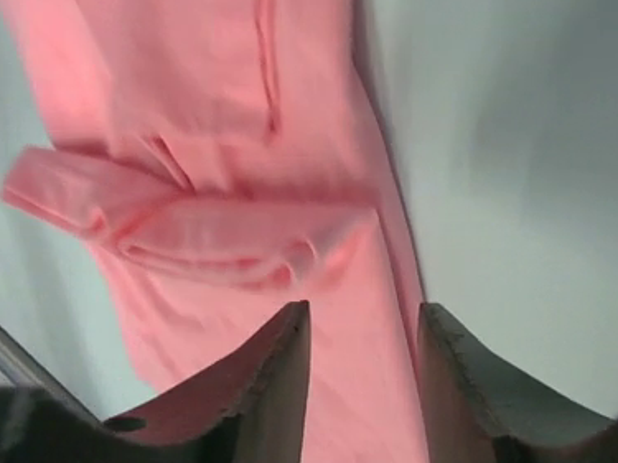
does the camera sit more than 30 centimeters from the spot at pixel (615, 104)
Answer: No
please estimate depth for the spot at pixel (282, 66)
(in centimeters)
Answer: 20.0 centimeters
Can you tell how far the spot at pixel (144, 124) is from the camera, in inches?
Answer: 10.0 inches
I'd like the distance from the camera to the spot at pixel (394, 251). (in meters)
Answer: 0.214 meters
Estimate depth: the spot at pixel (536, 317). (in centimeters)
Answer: 19.4 centimeters
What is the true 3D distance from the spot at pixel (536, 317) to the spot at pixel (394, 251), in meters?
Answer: 0.050 meters
